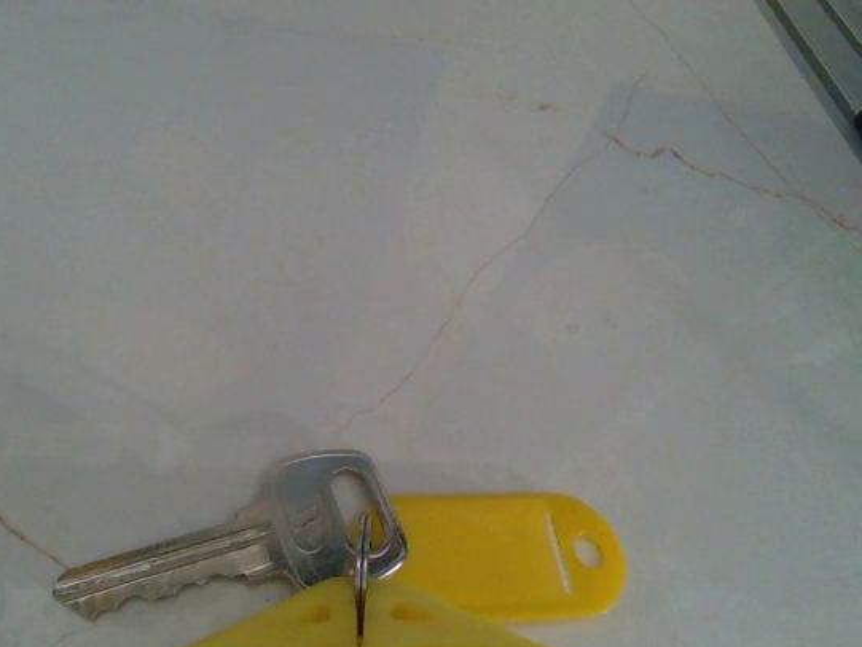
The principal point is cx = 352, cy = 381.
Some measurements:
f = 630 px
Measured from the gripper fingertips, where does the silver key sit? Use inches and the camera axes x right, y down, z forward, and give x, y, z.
[-0.9, -0.3, 0.2]
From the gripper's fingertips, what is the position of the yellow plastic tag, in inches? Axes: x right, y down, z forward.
[1.0, -0.2, 0.5]
